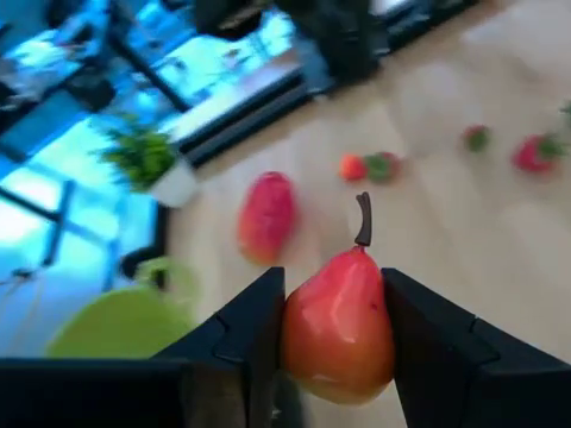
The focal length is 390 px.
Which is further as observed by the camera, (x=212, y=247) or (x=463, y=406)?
(x=212, y=247)

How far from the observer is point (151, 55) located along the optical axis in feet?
8.04

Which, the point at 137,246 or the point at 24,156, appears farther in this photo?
the point at 24,156

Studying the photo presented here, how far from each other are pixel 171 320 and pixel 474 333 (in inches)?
7.98

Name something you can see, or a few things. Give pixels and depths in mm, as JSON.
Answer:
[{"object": "red-orange pear-shaped fruit", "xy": [336, 327], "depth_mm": 86}]

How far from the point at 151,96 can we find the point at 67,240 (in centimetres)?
125.1

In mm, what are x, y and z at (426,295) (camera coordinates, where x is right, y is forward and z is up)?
(32, 85, -18)

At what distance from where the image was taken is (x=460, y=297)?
34.6 centimetres

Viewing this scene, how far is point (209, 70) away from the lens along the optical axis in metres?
2.72

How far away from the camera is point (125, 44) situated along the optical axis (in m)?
1.95

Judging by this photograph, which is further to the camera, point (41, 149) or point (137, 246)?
point (41, 149)

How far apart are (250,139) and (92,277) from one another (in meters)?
1.98

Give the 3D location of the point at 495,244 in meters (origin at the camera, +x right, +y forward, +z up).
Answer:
(0.196, 0.353, -0.028)

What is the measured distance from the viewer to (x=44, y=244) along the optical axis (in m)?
2.76

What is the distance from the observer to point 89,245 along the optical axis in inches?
96.76

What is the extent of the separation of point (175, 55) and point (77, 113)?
117.6 centimetres

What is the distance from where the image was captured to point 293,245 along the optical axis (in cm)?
48.2

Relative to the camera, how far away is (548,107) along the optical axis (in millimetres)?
392
